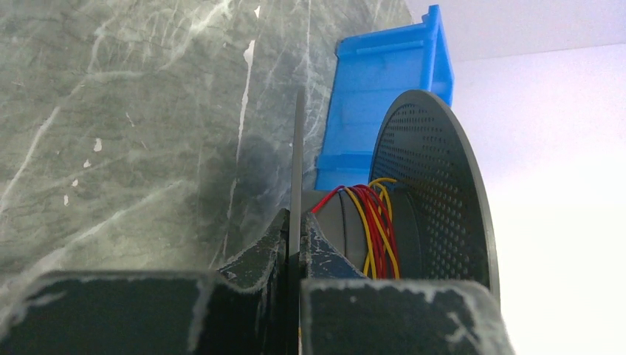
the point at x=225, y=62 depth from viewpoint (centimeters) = 23.3
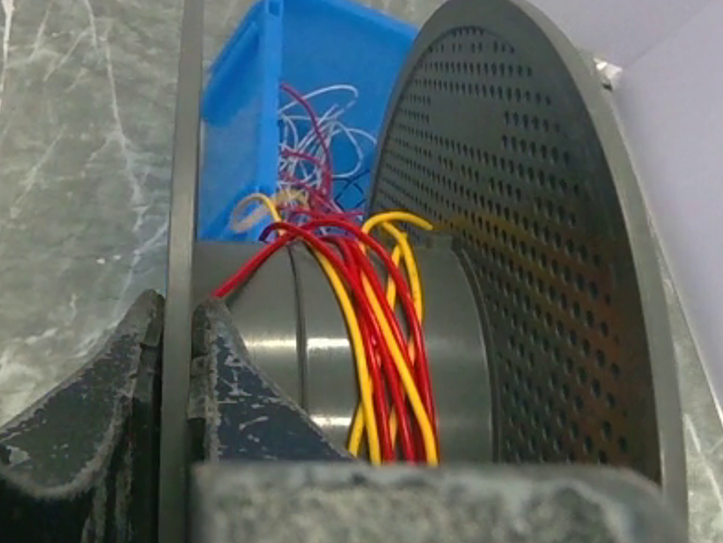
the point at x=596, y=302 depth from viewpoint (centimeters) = 12.6
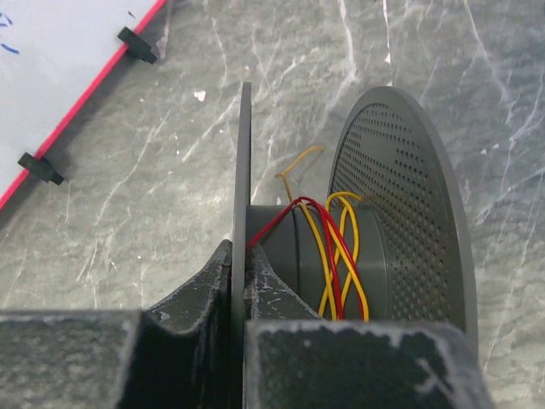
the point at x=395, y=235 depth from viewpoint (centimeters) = 15.3
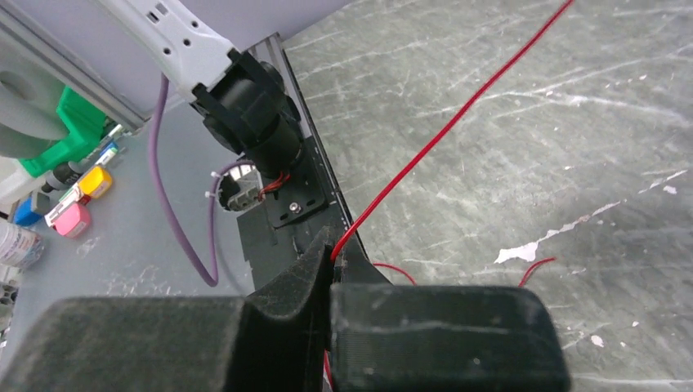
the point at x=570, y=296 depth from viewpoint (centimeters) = 27.6
